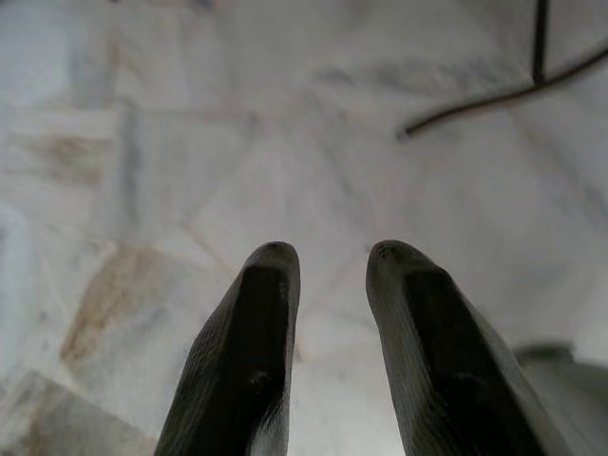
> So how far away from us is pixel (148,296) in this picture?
32.0 in
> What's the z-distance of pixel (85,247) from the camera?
34.4 in
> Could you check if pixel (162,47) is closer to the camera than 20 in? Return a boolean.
false
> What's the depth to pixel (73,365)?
32.5 in
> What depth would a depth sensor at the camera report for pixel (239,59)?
35.3 in
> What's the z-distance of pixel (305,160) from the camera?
32.1 in
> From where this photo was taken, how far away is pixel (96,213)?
34.7 in
